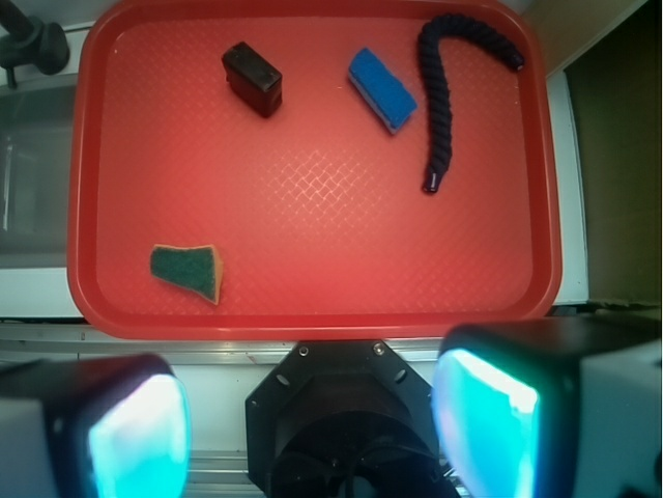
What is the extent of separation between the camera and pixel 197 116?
0.946 ft

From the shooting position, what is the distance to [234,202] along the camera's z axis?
0.935 feet

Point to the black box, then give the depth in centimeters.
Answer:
(251,77), 25.1 centimeters

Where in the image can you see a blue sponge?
(380,89)

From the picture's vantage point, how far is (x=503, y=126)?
0.296 meters

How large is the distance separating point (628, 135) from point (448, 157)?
14.8 centimetres

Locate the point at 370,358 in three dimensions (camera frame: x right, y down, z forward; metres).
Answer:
(0.042, 0.079, 0.257)

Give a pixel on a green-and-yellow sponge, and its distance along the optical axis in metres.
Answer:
(188, 270), 0.267 metres

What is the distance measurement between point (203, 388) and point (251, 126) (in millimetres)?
223

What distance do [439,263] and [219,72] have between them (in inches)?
9.90

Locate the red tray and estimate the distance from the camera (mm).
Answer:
[311, 206], 287 mm

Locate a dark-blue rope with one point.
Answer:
(440,93)

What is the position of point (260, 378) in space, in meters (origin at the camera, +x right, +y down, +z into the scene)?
(-0.045, 0.102, 0.279)

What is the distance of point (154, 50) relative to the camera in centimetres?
29.1

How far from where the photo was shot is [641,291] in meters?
0.253

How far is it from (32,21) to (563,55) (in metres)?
0.458

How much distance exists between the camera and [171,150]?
28.6 cm

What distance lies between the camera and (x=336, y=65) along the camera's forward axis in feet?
0.966

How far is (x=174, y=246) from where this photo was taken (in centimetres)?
28.1
